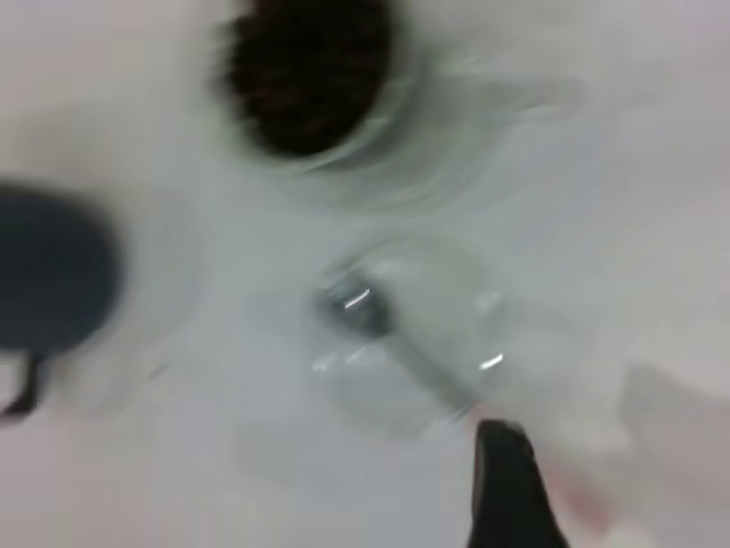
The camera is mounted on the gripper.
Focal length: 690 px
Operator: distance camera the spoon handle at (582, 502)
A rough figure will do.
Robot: I'd estimate 26 cm.
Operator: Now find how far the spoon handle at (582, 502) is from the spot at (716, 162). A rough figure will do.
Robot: The distance is about 13 cm.
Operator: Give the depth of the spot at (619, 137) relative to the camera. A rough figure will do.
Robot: The camera is 25 cm from the spot at (619, 137).
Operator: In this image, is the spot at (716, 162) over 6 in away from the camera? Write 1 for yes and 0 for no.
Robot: 1
